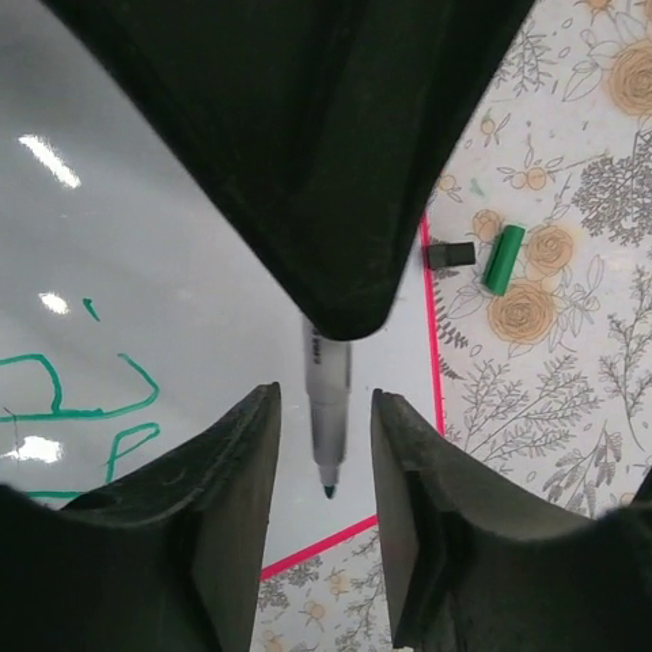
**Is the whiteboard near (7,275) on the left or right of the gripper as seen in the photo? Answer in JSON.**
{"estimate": "left"}

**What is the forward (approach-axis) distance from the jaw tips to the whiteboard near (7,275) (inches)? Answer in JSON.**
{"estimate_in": 2.6}

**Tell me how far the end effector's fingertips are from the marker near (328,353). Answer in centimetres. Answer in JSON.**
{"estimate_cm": 3.8}

